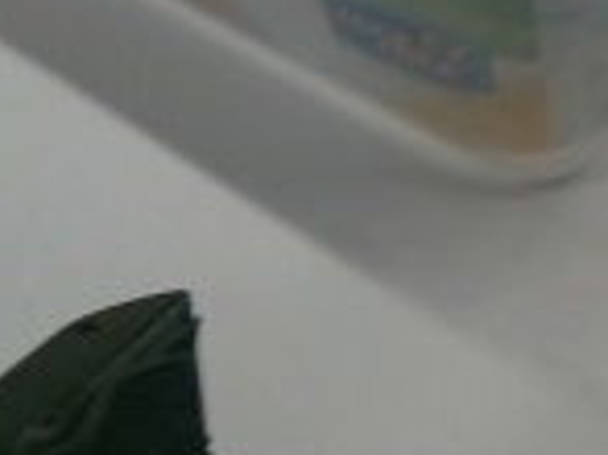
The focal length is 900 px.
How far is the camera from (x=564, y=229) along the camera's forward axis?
0.15 meters

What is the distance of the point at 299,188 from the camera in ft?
0.56

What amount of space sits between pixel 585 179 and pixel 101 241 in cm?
8.8

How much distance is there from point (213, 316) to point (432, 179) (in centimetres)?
4.5

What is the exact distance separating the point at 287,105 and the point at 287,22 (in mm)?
22

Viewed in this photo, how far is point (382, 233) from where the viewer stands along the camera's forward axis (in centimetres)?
16.0

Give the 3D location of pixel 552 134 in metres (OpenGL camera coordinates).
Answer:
(0.041, 0.016, -0.145)

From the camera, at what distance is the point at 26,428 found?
73 mm

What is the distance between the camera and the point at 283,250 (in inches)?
6.47

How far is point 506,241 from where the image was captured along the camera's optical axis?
152 mm

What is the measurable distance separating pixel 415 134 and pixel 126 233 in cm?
5.5

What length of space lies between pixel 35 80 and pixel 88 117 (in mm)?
17

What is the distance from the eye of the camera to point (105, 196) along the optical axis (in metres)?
0.18

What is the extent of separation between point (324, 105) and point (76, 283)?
0.180ft

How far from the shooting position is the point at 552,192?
0.507ft

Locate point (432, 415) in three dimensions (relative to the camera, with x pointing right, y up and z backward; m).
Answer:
(0.020, -0.030, -0.141)

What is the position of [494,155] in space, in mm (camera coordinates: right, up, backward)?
(33, 13, -155)

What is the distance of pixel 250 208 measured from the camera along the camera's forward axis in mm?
171
